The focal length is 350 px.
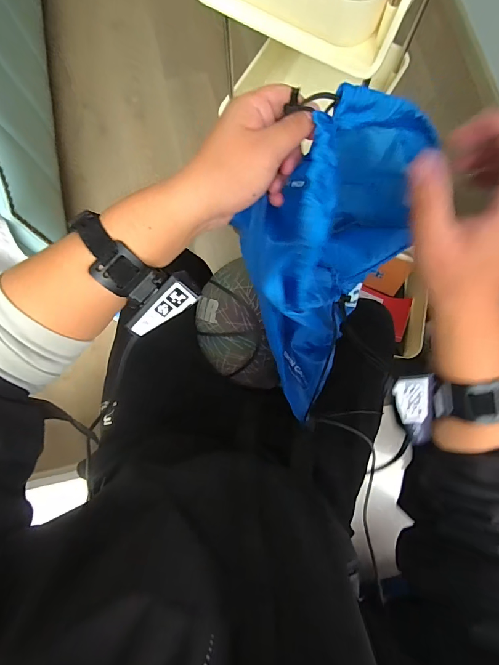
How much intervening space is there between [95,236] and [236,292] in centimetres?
27.9

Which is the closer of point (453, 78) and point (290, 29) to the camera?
point (290, 29)

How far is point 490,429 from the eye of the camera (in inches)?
11.06

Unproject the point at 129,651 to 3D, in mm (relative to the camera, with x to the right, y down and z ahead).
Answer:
(-64, 170, 188)

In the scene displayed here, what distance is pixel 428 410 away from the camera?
298 mm

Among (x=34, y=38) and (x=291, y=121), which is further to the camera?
(x=34, y=38)

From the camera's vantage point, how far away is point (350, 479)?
1.784ft

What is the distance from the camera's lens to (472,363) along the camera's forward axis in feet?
0.899

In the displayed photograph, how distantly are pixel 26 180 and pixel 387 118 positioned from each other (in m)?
0.950

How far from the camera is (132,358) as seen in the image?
0.562 m

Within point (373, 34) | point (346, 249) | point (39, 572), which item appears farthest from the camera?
point (373, 34)

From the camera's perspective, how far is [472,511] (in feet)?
0.925

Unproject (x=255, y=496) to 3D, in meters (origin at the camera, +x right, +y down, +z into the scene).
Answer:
(0.006, 0.165, 0.354)

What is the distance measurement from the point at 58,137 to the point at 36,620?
1483mm

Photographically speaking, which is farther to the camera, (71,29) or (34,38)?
(71,29)

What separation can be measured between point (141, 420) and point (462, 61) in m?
1.609

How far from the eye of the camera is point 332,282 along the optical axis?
0.431 meters

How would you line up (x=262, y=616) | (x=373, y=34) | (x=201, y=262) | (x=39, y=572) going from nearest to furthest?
(x=39, y=572), (x=262, y=616), (x=373, y=34), (x=201, y=262)

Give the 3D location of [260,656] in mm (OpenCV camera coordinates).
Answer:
(7, 206, 224)

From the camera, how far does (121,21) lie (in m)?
1.451

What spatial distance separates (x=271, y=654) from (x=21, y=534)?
7.46 inches

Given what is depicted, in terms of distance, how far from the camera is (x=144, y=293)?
31.0cm

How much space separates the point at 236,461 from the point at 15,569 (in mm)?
237
